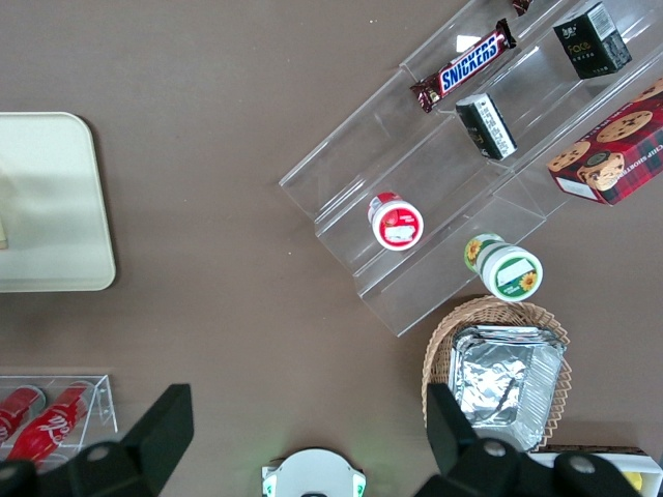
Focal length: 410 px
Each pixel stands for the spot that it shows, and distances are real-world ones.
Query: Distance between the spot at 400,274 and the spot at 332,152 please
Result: approximately 19.5 cm
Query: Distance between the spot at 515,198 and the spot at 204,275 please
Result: approximately 45.0 cm
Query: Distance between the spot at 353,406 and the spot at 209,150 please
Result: approximately 46.9 cm
